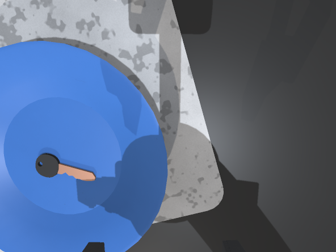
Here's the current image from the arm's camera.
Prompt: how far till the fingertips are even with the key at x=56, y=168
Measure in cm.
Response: 5.4

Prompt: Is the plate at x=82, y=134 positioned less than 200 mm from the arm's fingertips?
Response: yep

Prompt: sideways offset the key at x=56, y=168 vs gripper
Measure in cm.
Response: 8.5 left

